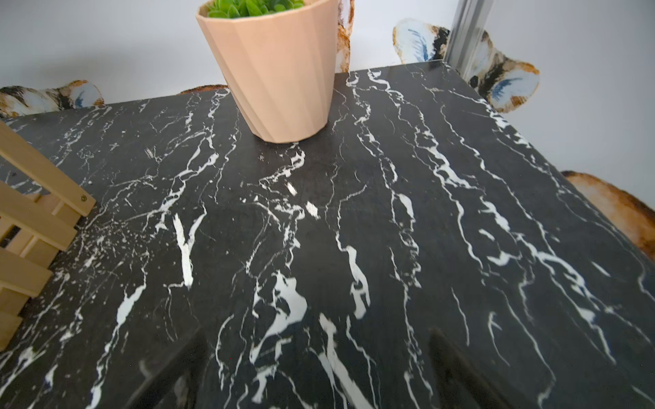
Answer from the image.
The camera sees the beige pot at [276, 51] at a depth of 19.7 cm.
The vertical component of the beige pot's offset from the gripper axis, in the wrist image, is 11.1 cm up.
In the photo, the beige pot is found to the left of the gripper.
